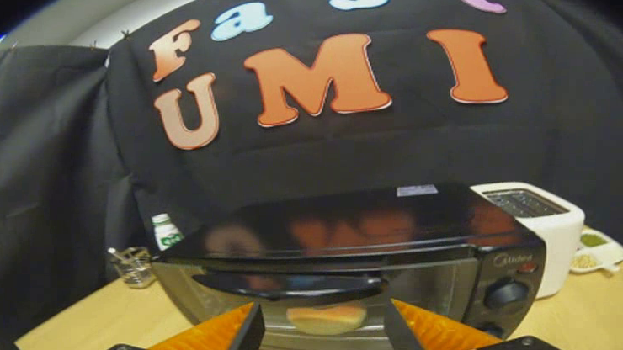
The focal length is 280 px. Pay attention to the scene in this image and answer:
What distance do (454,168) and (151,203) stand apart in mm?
939

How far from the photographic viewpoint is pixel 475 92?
19.35 inches

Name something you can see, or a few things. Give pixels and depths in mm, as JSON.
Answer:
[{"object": "white toaster", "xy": [544, 221], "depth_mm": 172}, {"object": "toaster oven", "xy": [354, 267], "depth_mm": 139}]

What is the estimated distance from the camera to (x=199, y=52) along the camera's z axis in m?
0.672

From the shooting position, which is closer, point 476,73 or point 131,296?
point 131,296

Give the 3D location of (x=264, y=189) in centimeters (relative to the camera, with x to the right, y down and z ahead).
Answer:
(-11.7, 4.7, 69.2)

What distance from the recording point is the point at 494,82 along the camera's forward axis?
0.471 metres

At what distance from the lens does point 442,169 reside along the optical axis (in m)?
0.546

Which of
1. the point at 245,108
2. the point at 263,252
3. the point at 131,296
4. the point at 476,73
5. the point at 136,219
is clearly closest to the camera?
the point at 263,252

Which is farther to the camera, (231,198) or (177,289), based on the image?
(231,198)

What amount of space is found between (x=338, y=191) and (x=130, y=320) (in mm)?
550

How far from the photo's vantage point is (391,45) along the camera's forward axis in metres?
0.521

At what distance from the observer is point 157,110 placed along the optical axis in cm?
76.2

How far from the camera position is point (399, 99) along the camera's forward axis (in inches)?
21.42

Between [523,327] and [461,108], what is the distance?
0.534 metres

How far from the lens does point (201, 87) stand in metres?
0.688

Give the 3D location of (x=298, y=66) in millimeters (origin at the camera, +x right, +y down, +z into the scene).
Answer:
(-35, -342, 590)

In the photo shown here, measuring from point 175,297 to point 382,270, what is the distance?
181 mm
